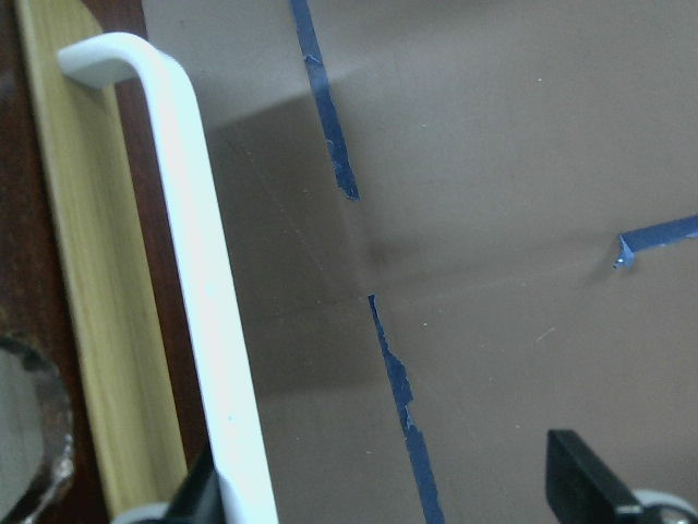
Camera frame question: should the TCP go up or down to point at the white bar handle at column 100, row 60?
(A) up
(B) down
A
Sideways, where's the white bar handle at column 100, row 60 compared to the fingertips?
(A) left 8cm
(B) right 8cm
A
